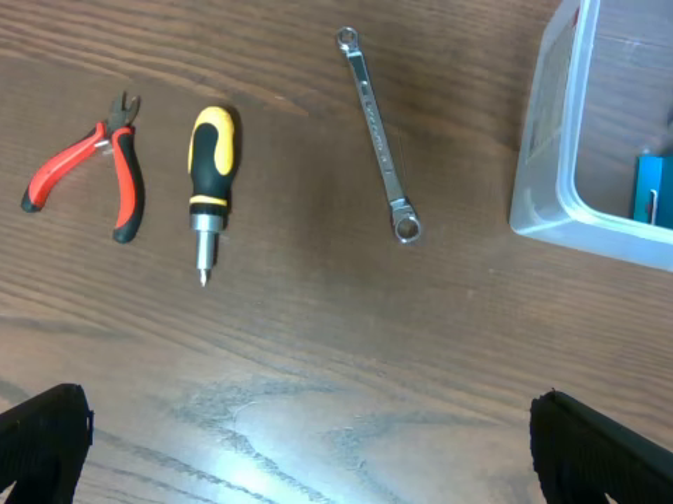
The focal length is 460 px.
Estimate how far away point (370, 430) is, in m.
0.298
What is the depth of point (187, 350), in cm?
30.8
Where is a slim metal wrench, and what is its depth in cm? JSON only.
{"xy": [407, 224], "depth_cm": 31.6}
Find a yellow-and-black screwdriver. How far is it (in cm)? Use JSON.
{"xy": [211, 165], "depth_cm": 30.0}
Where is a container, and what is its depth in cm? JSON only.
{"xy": [627, 49], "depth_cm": 33.0}
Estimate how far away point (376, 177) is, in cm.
32.2
